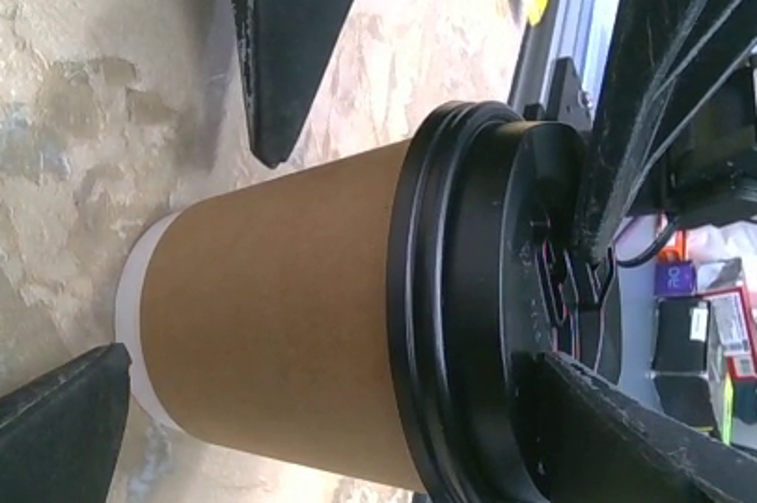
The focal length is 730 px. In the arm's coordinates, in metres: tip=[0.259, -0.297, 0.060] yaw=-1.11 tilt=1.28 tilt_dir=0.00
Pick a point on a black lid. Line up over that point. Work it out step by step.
Black lid: at (480, 287)
Where the gripper would land: (325, 366)
Offset right in the picture ≈ -0.009 m, ignoring height (the point only appears right of the landing spot because of the viewpoint)
Offset up in the picture ≈ 0.012 m
Picture right, in the arm's axes = (cos(yaw), sin(yaw)) = (cos(-1.11), sin(-1.11)) = (0.445, -0.896)
Picture up, in the arm's axes = (-sin(yaw), cos(yaw)) = (0.896, 0.445)
Move = offset right × picture right + offset up × picture up = -0.009 × (0.445, -0.896) + 0.012 × (0.896, 0.445) = (0.007, 0.013) m
Target = tip + move = (0.259, -0.297) + (0.007, 0.013) = (0.266, -0.284) m
Distance to move = √(0.007² + 0.013²) = 0.015 m
Lined up before moving (within 0.02 m)? 0.015 < 0.02, so yes
